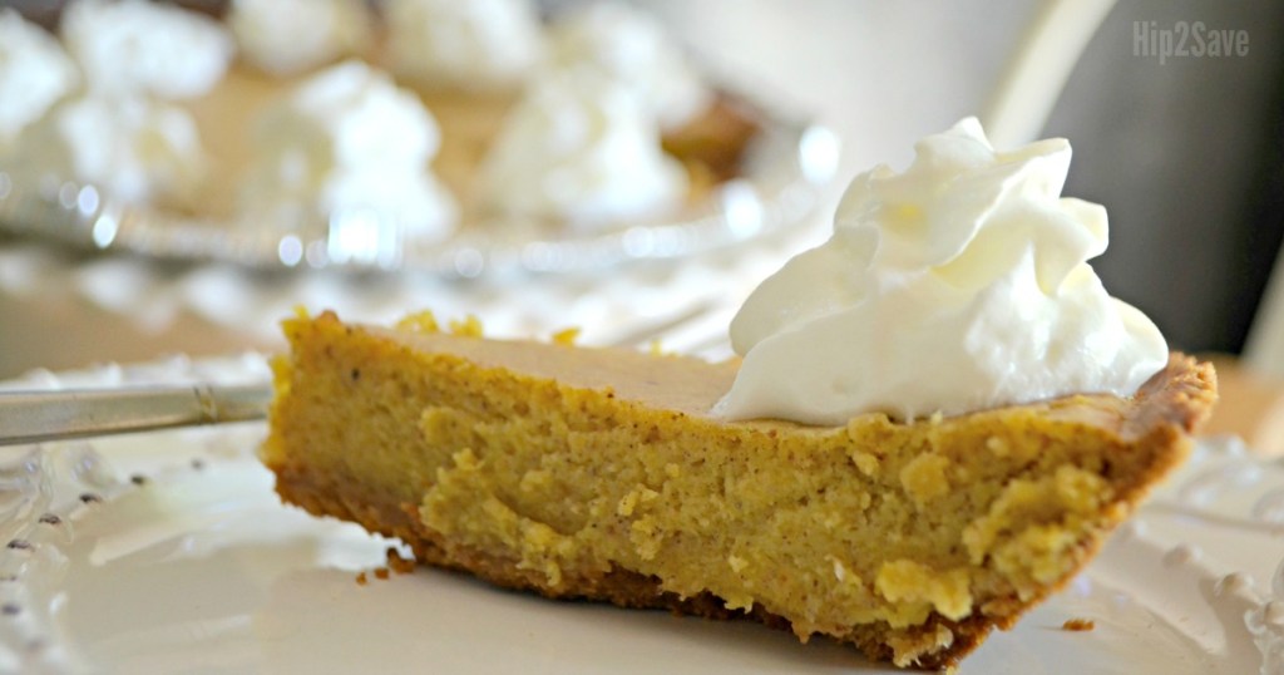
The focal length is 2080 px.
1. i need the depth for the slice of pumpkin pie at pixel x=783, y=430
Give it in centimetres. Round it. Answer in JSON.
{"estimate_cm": 24}
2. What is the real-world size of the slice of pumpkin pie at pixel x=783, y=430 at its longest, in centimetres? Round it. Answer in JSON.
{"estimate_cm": 11}
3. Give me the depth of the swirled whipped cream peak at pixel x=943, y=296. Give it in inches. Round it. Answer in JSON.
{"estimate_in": 9}
